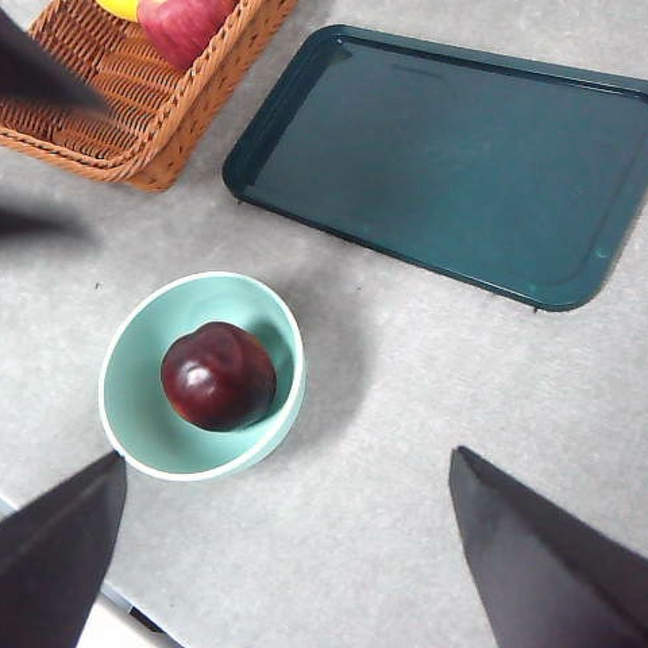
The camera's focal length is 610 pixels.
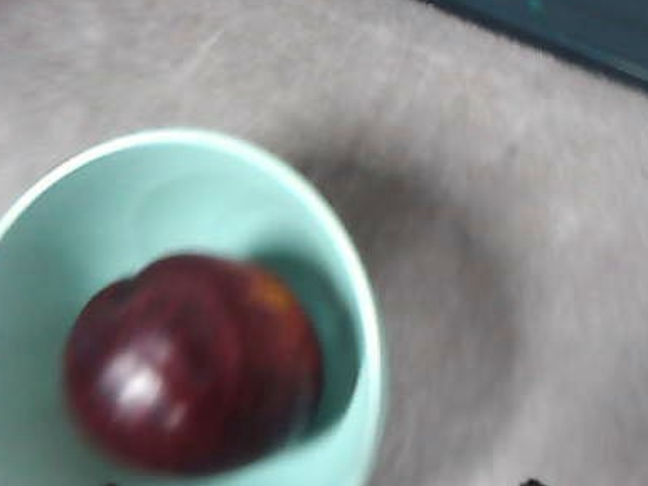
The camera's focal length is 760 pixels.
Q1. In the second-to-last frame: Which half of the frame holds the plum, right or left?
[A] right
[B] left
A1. B

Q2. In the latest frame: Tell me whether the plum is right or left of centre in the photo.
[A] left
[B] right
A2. A

